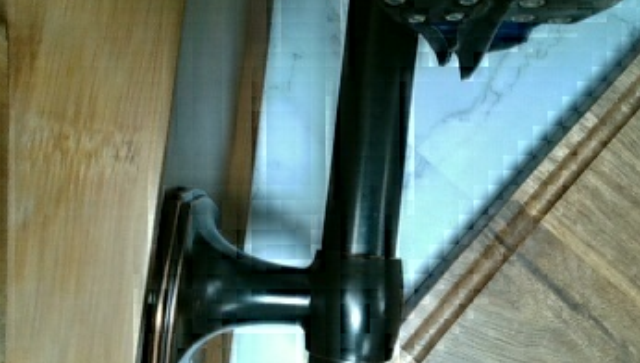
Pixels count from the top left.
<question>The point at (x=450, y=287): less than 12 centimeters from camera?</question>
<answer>no</answer>
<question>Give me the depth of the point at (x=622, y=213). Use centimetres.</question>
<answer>22.3 centimeters</answer>
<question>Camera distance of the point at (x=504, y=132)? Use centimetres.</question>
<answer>23.2 centimeters</answer>
